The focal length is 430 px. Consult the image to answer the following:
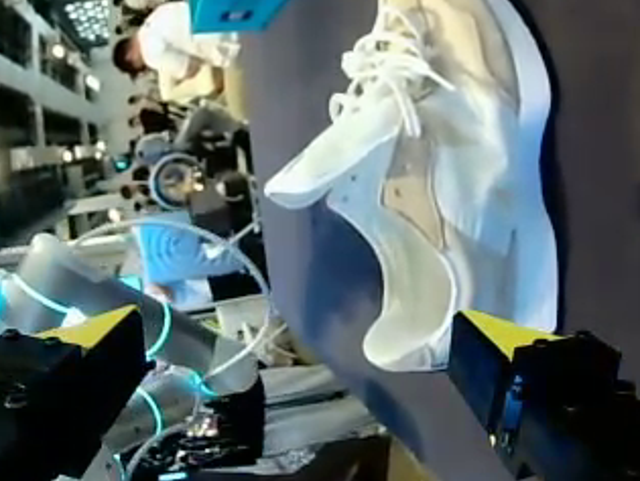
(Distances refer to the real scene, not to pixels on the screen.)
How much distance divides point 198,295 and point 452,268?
354.7 centimetres

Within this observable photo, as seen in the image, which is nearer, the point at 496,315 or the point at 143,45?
the point at 496,315

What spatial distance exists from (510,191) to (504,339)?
159mm

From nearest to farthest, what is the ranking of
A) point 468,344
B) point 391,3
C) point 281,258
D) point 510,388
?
1. point 510,388
2. point 468,344
3. point 391,3
4. point 281,258

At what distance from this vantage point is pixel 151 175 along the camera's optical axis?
10.623 feet

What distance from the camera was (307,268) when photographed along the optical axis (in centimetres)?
76.7

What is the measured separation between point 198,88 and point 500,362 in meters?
2.811

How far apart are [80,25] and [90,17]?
25.8 cm

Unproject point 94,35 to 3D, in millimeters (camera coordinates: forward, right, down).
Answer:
(6441, -4208, -3649)

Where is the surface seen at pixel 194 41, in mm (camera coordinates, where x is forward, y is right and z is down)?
(2066, -688, -1066)

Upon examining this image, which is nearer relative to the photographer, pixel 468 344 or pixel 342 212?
pixel 468 344

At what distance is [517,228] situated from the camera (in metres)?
0.237

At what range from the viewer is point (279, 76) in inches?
27.86

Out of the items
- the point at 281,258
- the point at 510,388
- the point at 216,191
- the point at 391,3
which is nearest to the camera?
the point at 510,388

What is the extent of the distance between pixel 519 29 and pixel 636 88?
8.2 centimetres

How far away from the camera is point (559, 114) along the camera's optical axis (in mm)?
223

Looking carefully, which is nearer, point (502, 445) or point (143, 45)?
point (502, 445)

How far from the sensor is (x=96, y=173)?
7078 mm

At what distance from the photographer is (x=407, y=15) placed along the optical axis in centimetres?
22.0

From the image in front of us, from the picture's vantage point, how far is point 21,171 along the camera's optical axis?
20.865 feet

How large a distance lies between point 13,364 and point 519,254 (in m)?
0.250

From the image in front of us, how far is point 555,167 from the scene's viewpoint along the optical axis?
0.237 metres

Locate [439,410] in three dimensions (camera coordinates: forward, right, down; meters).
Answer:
(0.425, 0.128, 0.188)
